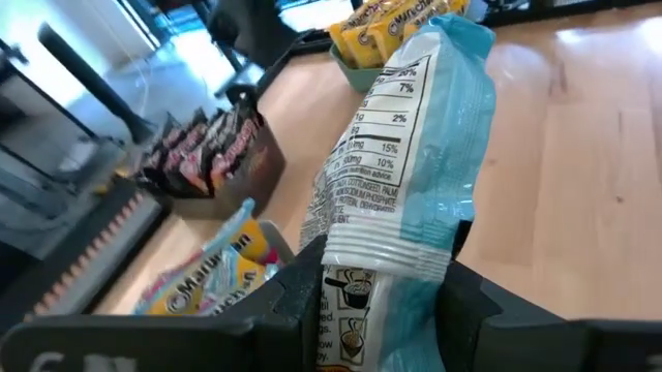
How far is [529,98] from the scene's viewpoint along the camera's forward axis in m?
0.426

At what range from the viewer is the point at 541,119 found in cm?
39.8

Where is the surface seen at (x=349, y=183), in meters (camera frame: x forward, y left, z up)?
(0.085, -0.004, 0.001)

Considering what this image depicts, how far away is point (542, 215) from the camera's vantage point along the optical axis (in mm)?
325

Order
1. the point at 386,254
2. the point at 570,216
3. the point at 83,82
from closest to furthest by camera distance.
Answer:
the point at 386,254
the point at 570,216
the point at 83,82

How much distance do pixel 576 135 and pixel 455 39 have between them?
357mm

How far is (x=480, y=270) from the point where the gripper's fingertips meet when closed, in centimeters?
24.9

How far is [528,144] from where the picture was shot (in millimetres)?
383

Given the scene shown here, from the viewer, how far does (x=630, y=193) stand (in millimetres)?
306

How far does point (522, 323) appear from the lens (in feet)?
0.172

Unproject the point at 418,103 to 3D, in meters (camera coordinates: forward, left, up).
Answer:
(0.086, -0.022, 0.022)

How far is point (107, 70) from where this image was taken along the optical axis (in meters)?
4.174

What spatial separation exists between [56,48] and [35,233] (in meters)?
1.311

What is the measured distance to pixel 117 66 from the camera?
428.9 cm

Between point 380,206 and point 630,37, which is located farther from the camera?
point 630,37

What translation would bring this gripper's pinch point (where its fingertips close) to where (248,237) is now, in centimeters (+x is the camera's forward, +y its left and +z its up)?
(21.4, 9.2, -2.7)

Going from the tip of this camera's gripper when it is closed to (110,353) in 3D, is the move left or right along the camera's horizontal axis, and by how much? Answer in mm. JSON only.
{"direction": "left", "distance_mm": 35}

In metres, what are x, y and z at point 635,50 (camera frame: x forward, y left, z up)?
(0.409, -0.371, 0.172)

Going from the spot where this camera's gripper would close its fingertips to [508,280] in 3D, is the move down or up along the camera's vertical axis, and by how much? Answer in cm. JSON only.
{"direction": "down", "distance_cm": 6.3}

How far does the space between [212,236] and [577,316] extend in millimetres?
438

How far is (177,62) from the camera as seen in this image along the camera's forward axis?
3.935 meters

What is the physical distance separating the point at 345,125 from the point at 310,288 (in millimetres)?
485

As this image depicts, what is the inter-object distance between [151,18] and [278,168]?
4744 millimetres

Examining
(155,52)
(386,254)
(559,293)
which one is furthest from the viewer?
(155,52)

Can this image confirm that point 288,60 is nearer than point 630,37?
No

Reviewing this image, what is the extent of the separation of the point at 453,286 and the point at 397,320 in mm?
16

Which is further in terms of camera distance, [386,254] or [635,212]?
[635,212]
